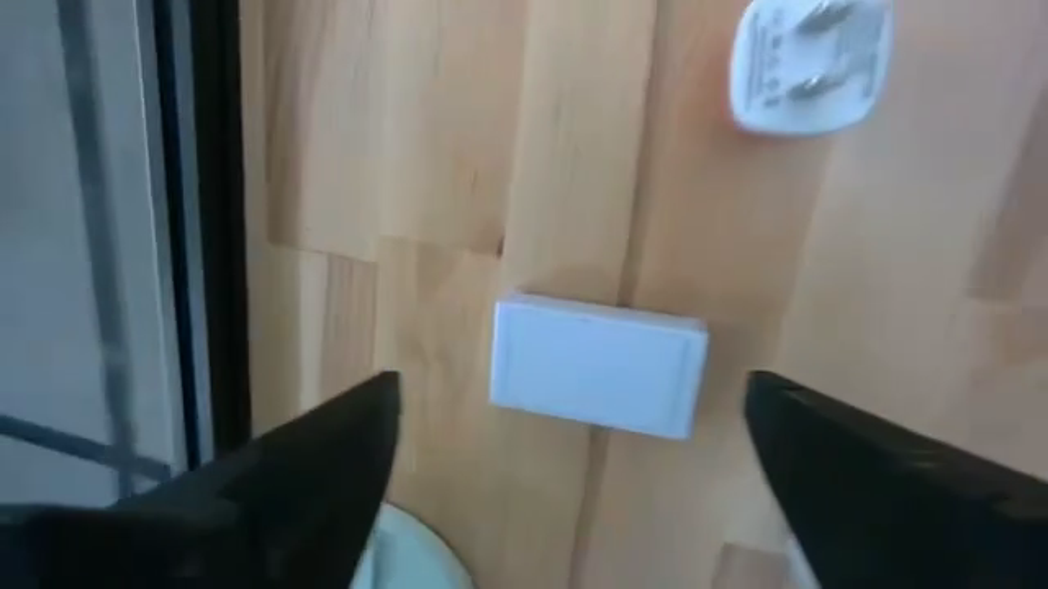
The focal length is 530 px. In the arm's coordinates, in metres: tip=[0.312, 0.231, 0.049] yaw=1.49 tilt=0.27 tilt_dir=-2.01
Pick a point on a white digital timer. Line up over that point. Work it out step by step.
White digital timer: at (601, 368)
Where the gripper would land: (607, 320)
Gap right in the picture ≈ -0.001 m
Gap up in the picture ≈ -0.016 m
Picture right, in the arm's axes = (cos(yaw), sin(yaw)) = (cos(1.49), sin(1.49)) = (0.081, 0.997)
Picture up, in the arm's axes = (-sin(yaw), cos(yaw)) = (-0.997, 0.081)
Move = gap right × picture right + gap up × picture up = -0.001 × (0.081, 0.997) + (-0.016) × (-0.997, 0.081) = (0.016, -0.002) m
New position = tip + move = (0.312, 0.231) + (0.016, -0.002) = (0.328, 0.229) m
Distance to move = √(0.016² + (-0.002)²) = 0.016 m
Already lined up (within 0.02 m)? 0.016 < 0.02, so yes
